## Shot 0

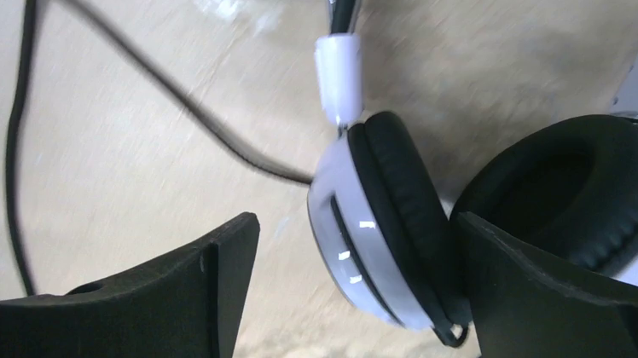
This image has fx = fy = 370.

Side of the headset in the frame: right.
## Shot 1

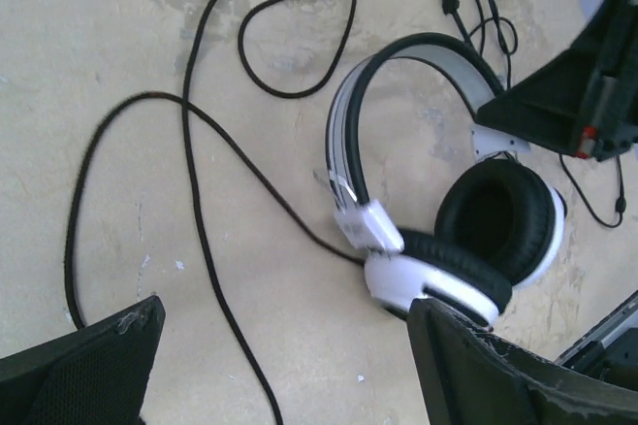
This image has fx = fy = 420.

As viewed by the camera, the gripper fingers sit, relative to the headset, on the left.
